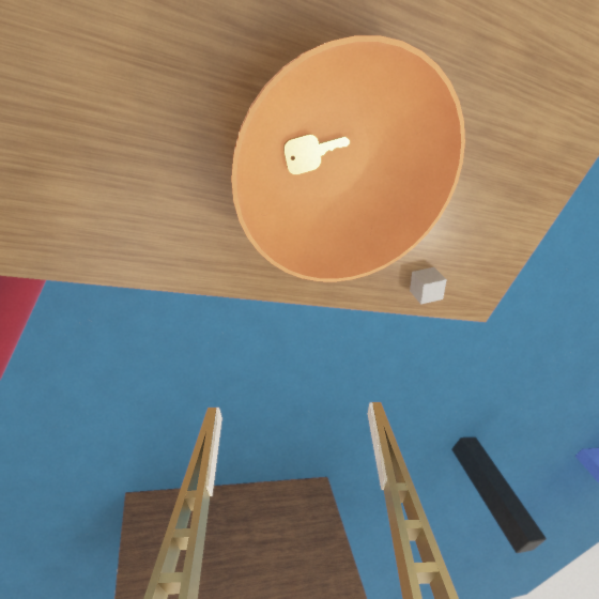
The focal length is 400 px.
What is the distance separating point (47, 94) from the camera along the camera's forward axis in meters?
0.255

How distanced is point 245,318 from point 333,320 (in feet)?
0.964

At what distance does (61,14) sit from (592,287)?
1846mm

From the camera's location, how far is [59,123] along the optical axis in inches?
10.46

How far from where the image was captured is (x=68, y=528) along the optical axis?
162.8 cm

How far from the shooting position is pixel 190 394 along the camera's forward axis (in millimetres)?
1345

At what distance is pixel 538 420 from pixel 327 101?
2356 mm

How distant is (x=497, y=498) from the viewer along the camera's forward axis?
1770mm

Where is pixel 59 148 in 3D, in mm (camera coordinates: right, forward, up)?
(-167, 274, 105)

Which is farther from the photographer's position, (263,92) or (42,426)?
(42,426)

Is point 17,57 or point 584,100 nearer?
point 17,57

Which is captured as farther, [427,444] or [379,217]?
[427,444]

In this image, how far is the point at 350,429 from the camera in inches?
67.51

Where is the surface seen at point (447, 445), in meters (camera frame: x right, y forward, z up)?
(0.759, 2.025, -0.748)

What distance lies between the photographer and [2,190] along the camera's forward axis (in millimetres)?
281

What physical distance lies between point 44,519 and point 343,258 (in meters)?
1.828

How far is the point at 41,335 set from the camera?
42.15 inches
